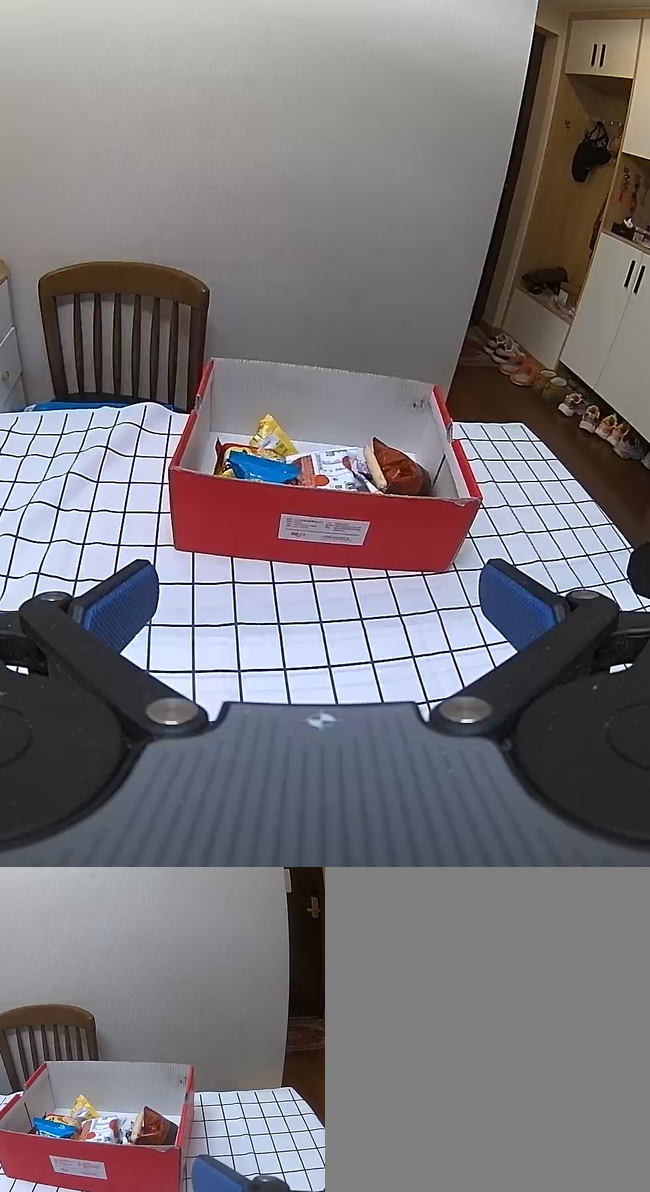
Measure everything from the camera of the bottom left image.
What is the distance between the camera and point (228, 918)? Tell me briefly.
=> Its depth is about 1.23m.
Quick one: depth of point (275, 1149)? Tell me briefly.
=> Estimated at 0.53m.
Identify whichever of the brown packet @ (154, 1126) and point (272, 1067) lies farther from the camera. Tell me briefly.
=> Point (272, 1067) is more distant.
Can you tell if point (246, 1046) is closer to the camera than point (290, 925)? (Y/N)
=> Y
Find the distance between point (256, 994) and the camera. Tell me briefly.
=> It's roughly 1.35m from the lens.
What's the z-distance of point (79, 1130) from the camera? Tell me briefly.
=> 0.53m from the camera.
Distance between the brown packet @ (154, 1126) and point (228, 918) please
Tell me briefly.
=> They're about 0.95m apart.
